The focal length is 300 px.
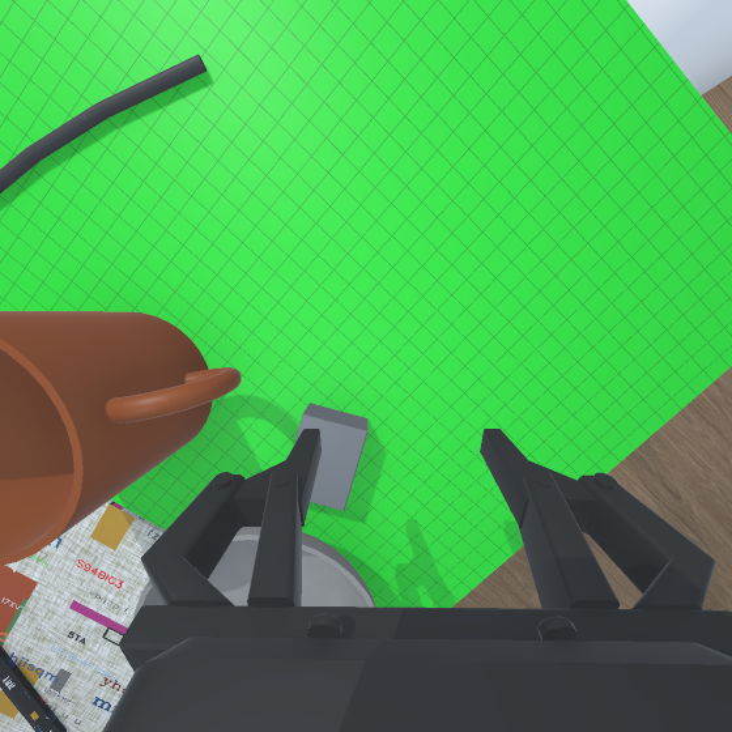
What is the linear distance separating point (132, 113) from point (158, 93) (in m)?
0.018

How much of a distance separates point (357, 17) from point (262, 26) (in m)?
0.049

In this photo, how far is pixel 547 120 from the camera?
159 mm

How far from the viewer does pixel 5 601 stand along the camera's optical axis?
21.0cm

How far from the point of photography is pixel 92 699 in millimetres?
225

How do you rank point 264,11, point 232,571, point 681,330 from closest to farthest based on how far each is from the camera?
1. point 264,11
2. point 681,330
3. point 232,571

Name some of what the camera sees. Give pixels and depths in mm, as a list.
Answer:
- mug [90,412]: 105 mm
- pencil [26,697]: 217 mm
- block [336,452]: 168 mm

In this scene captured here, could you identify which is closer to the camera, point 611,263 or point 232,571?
point 611,263

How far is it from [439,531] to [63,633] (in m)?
0.280

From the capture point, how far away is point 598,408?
186mm

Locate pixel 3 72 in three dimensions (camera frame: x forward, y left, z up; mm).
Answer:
(156, 189, 153)

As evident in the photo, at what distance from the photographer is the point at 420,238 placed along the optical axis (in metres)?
0.169

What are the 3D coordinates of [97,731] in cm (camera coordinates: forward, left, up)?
(23.1, 20.7, -28.2)

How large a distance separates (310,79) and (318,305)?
11.6 cm

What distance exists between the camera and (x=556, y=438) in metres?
0.190

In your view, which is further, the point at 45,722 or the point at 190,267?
the point at 45,722

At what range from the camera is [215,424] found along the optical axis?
0.189 meters

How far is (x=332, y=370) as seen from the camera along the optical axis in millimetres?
183
